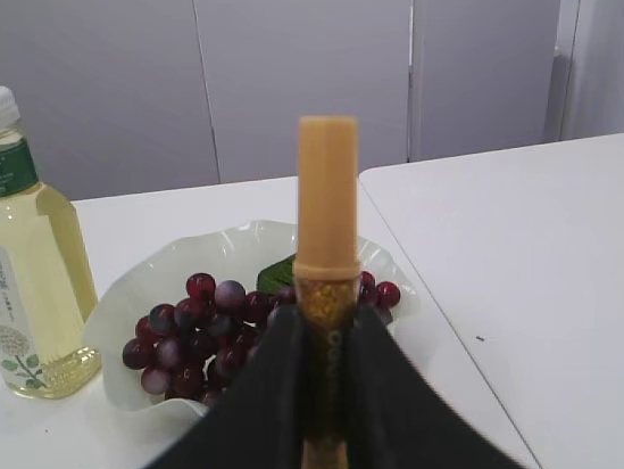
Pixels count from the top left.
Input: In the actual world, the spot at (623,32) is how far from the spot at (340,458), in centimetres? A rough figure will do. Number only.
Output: 126
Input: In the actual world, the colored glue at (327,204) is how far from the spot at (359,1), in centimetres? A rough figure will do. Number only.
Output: 104
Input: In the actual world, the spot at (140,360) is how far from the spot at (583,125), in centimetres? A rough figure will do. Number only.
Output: 127
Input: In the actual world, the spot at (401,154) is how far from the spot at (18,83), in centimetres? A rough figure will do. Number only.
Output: 78
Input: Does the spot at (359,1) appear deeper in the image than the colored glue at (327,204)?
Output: yes
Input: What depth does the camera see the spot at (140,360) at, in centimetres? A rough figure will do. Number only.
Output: 34
